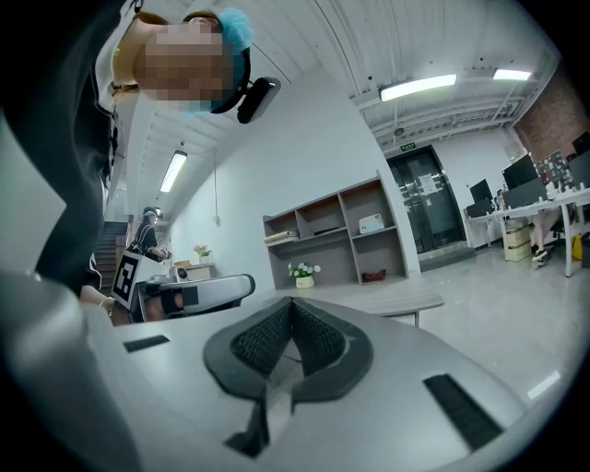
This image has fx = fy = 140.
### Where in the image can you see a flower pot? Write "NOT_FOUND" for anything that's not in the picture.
301,273

